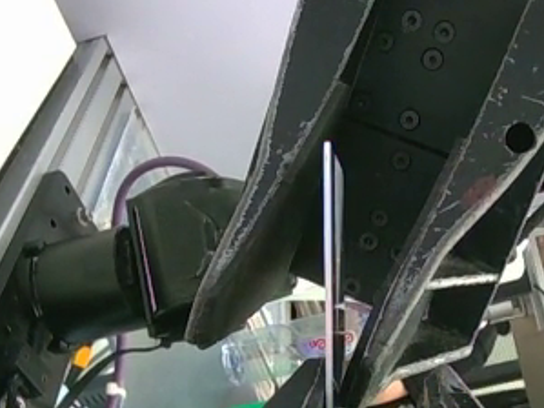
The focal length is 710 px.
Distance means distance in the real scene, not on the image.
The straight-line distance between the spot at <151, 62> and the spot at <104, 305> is 352 millimetres.
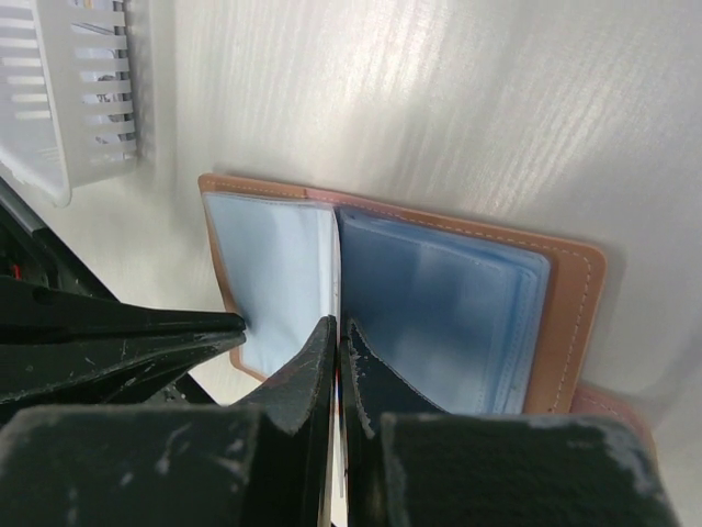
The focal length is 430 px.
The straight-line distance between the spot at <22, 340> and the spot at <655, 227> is 196 millimetres.
